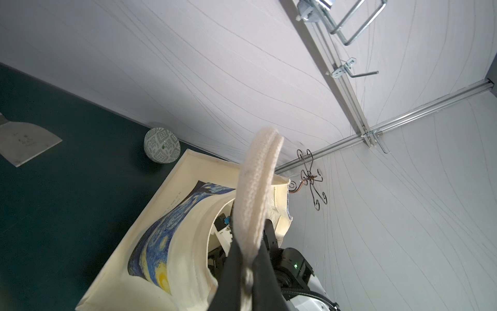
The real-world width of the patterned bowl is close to 5 inches.
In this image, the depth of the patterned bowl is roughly 23 inches.
